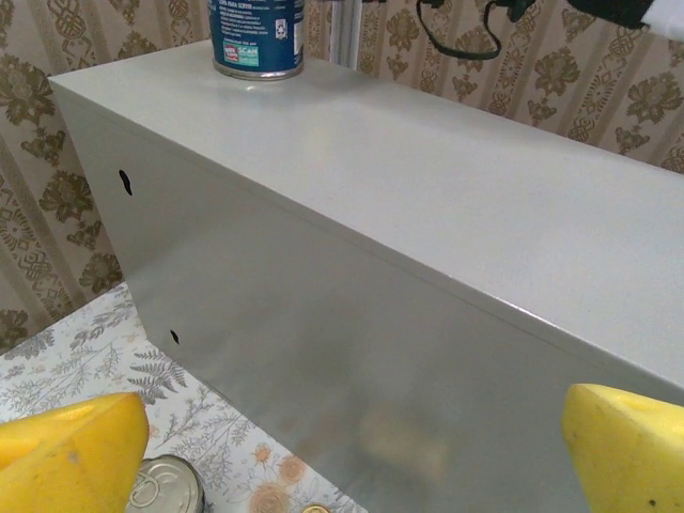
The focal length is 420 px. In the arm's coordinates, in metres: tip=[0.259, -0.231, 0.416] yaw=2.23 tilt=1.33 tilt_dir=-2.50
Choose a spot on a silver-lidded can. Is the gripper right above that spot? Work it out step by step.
Silver-lidded can: pixel (167, 486)
Where the gripper would land: (342, 495)
Offset right in the image ≈ -0.133 m
Offset up in the image ≈ 0.091 m
Image right, in the arm's axes = (cos(yaw), sin(yaw)) = (cos(2.23), sin(2.23)) = (-0.612, 0.790)
Image up, in the arm's axes = (-sin(yaw), cos(yaw)) = (-0.790, -0.612)
Move = offset right × image right + offset up × image up = -0.133 × (-0.612, 0.790) + 0.091 × (-0.790, -0.612) = (0.010, -0.161) m
Target = tip + move = (0.259, -0.231) + (0.010, -0.161) = (0.269, -0.392) m
Distance to move = √(0.010² + (-0.161)²) = 0.161 m
Lined up (within 0.02 m)? 0.161 ≥ 0.02, so no
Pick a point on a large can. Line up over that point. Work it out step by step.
Large can: pixel (258, 34)
Where the gripper would land: (342, 495)
Offset right in the image ≈ -0.074 m
Offset up in the image ≈ 0.327 m
Image right, in the arm's axes = (cos(yaw), sin(yaw)) = (cos(2.23), sin(2.23)) = (-0.612, 0.790)
Image up, in the arm's axes = (-sin(yaw), cos(yaw)) = (-0.790, -0.612)
Move = offset right × image right + offset up × image up = -0.074 × (-0.612, 0.790) + 0.327 × (-0.790, -0.612) = (-0.213, -0.259) m
Target = tip + move = (0.259, -0.231) + (-0.213, -0.259) = (0.046, -0.490) m
Distance to move = √((-0.213)² + (-0.259)²) = 0.335 m
Already lined up (within 0.02 m)? 0.335 ≥ 0.02, so no
